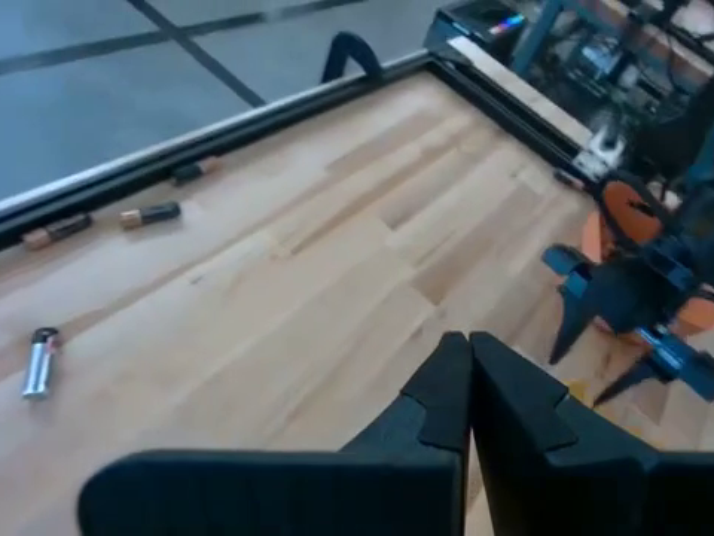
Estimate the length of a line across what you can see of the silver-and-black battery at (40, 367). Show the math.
Physical size ~ 5.0 cm
Edge pixels: (35, 398), (47, 328)
Size in pixels = sqrt((47 - 35)**2 + (398 - 328)**2) = 71 px
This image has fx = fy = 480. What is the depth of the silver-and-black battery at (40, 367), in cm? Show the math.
Distance from the camera = focal length * physical size / size in pixels = 480 * 5.0 / 71 = 33.8 cm
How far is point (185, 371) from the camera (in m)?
0.367
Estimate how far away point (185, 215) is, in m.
0.448
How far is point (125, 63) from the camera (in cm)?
180.1
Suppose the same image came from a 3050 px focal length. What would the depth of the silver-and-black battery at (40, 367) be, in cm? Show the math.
Distance from the camera = focal length * physical size / size in pixels = 3050 * 5.0 / 71 = 214.8 cm
